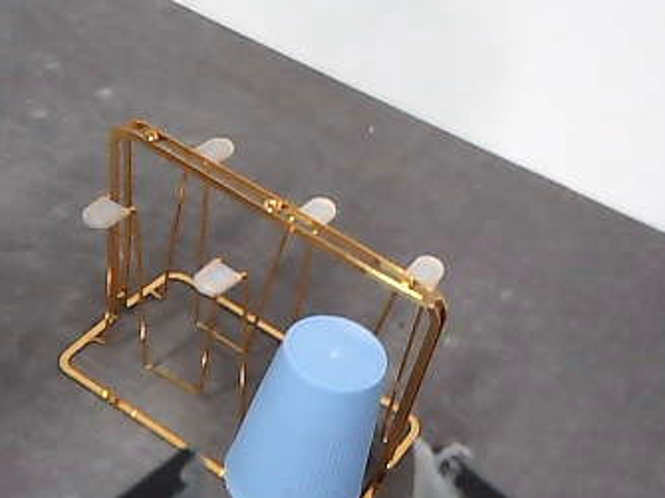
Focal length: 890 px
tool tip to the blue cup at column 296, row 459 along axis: 0.29 m.
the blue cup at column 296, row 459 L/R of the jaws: Left.
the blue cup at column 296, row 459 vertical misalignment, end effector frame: Down: 0.18 m.
